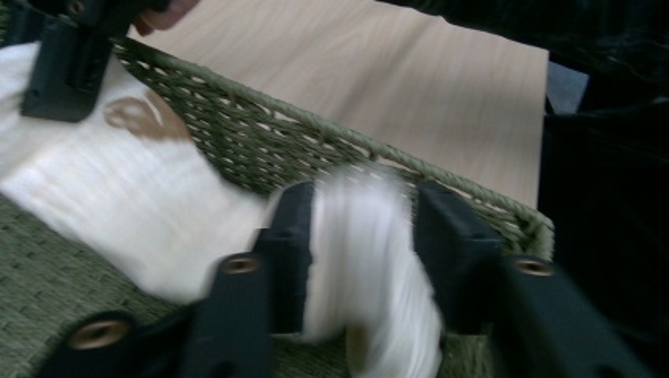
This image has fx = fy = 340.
the spot at pixel [18, 241] compared to the basket wall near [332, 150], nearer: the basket wall near [332, 150]
the spot at pixel [297, 273]/the spot at pixel [448, 181] farther from lens: the spot at pixel [448, 181]
the spot at pixel [218, 244] distance to camera: 6.9 in
the spot at pixel [32, 181] range from camera: 5.4 in
relative depth the spot at pixel [425, 123] wrt the spot at pixel [541, 241]: 8.1 in
estimated 3D distance, the basket wall near [332, 150] to the spot at pixel [541, 241]: 4.2 in
the spot at pixel [448, 181] / the spot at pixel [297, 273] distance: 4.2 in
